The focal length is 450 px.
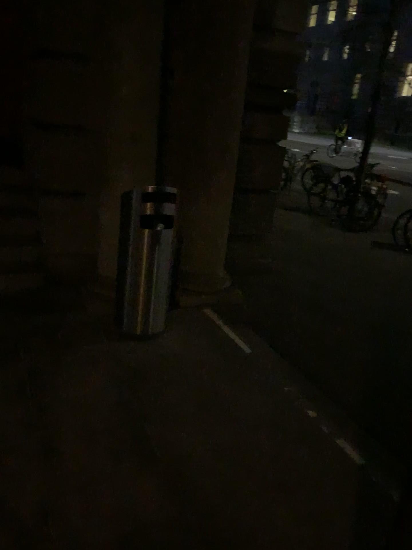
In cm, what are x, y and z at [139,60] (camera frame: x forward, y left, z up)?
(294, 43, 135)

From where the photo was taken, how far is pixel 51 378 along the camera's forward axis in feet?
8.36

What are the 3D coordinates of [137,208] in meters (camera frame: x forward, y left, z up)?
(2.78, 0.42, 0.37)

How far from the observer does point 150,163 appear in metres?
3.24

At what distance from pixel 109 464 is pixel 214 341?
4.45 feet

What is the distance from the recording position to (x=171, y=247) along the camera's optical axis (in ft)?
11.1

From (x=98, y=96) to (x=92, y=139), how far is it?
38 centimetres

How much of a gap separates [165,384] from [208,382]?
26 cm

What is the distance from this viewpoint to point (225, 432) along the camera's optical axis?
228cm

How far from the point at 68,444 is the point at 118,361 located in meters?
0.77

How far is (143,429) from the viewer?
2229 millimetres

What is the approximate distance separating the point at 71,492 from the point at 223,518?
62cm

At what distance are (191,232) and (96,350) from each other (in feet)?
4.15

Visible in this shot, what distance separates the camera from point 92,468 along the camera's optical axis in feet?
6.42

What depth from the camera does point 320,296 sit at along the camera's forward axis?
4.68 meters

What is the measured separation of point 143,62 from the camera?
296cm

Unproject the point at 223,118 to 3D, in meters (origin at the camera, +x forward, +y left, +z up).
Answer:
(3.32, -0.13, 1.10)

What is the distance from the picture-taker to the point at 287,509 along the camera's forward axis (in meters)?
1.88
